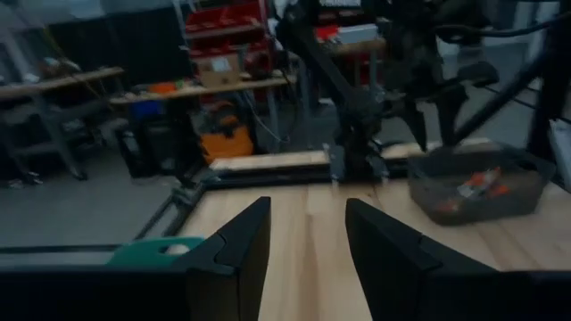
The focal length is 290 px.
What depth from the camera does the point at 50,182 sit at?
10.144 ft

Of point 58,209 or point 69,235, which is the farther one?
point 58,209

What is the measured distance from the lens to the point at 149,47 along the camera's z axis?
4.213 meters

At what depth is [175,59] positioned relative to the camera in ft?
13.961

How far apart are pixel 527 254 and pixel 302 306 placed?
0.326 metres

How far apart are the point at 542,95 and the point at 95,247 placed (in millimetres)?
2377

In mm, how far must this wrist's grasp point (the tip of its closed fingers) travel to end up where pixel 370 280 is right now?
33

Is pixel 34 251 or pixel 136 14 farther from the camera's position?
pixel 136 14

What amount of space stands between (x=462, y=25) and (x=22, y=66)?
457.5 centimetres

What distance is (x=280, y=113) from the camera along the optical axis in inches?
140.14

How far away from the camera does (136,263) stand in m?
0.395

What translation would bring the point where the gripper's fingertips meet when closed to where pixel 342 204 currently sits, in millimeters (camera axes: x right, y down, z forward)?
(98, 63, 462)

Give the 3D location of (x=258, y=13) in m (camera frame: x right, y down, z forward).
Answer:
(-0.358, -1.842, 3.542)

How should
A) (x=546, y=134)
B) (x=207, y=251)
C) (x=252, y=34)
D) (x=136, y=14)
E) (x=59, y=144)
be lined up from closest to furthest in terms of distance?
(x=207, y=251)
(x=546, y=134)
(x=59, y=144)
(x=252, y=34)
(x=136, y=14)

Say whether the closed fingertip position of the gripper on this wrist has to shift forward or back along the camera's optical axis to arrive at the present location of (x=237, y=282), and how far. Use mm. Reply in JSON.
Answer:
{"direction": "back", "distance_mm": 52}

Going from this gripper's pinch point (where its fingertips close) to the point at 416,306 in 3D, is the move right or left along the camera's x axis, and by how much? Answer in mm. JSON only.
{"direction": "right", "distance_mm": 17}

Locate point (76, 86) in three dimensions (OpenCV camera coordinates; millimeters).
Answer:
(-2422, -885, 3278)

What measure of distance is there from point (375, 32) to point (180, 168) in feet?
7.033

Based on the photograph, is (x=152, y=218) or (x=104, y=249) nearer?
(x=104, y=249)

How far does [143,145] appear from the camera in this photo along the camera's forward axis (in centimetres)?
280.6

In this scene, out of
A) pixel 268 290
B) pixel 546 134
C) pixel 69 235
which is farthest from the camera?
pixel 69 235

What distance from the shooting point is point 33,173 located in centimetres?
310.9

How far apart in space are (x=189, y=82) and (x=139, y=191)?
1.210 meters

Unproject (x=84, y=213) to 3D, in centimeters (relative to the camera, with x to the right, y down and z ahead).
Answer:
(-169.6, 42.1, 238.8)

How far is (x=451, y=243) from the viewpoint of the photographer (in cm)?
44.0

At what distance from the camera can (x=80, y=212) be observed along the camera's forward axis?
2.413 meters

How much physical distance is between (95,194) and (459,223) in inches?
120.48
